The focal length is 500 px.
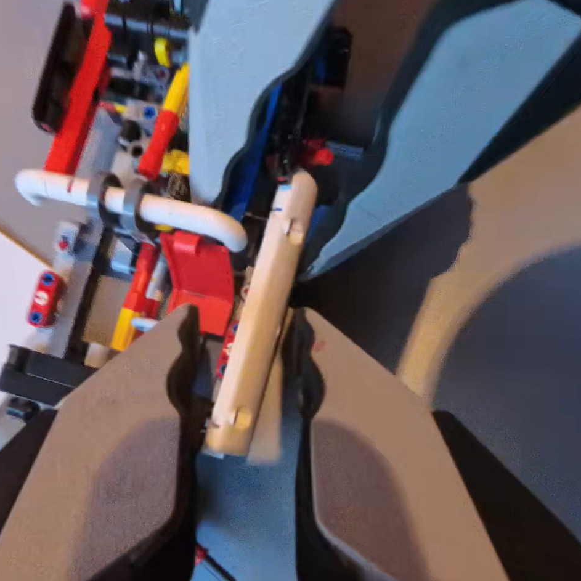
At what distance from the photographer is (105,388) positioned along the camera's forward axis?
9.5cm

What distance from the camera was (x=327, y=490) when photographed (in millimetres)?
75

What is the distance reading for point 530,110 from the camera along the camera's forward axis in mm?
126

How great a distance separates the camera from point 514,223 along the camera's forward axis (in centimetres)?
21.6

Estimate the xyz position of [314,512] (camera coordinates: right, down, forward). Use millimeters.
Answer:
(3, 34, 71)

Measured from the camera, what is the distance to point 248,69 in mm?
131

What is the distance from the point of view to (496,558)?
0.218 feet

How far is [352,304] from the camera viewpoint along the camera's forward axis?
209 mm

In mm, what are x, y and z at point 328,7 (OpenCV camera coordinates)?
(7, -60, 119)

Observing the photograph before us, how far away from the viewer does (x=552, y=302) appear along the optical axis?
207 millimetres

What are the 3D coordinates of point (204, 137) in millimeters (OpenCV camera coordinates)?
(-25, -41, 145)

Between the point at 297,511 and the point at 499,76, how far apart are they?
0.10 metres

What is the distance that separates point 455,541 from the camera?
0.07 metres
